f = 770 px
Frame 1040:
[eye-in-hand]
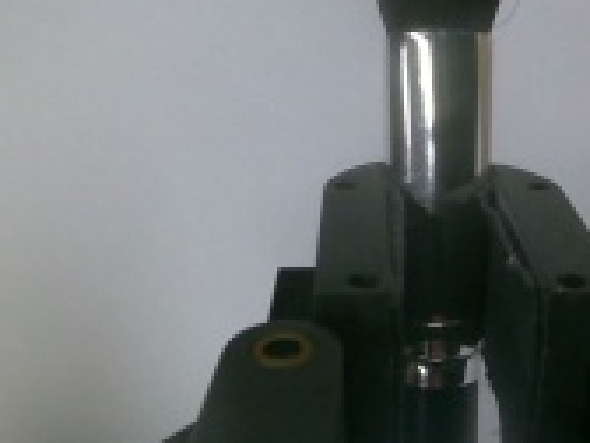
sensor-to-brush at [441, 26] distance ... 7.6 cm.
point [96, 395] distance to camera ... 20.8 cm.
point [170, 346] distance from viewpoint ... 20.8 cm.
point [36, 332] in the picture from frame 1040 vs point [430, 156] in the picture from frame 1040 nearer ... Point [430, 156] in the picture from frame 1040.
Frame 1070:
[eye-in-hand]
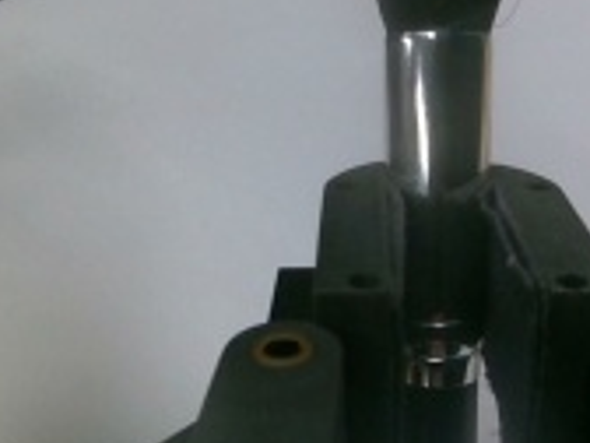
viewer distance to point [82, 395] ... 27.7 cm.
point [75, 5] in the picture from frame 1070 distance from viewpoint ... 51.5 cm.
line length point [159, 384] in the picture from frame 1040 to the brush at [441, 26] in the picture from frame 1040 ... 15.0 cm.
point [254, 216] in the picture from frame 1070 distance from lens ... 32.0 cm.
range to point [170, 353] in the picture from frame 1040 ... 20.7 cm.
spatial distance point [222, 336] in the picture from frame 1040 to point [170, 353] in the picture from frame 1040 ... 1.5 cm.
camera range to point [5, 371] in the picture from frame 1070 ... 29.4 cm.
